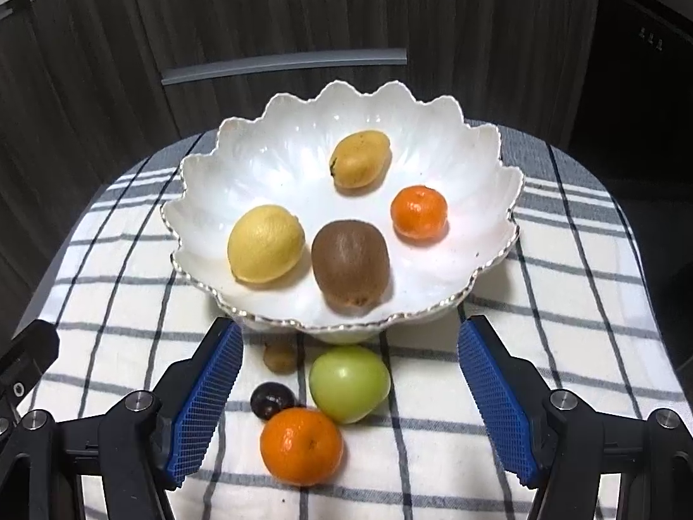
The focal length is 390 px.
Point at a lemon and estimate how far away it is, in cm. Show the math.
Pixel: (268, 235)
Edges: (228, 261), (301, 225)
Size in the image = sqrt((301 - 228)**2 + (261 - 225)**2) = 81 px
Physical size ~ 6.0 cm
Depth = focal length * physical size / size in the image = 390 * 6.0 / 81 = 28.9 cm
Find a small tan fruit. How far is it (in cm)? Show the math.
Pixel: (359, 158)
Edges: (330, 159), (389, 159)
Size in the image = 389 - 330 = 59 px
Physical size ~ 5.7 cm
Depth = focal length * physical size / size in the image = 390 * 5.7 / 59 = 37.7 cm
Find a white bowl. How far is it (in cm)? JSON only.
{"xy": [274, 158], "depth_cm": 39.0}
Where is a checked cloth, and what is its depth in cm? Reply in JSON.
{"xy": [419, 519], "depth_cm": 17.5}
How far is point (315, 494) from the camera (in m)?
0.191
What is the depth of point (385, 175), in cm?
37.9
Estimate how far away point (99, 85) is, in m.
0.836
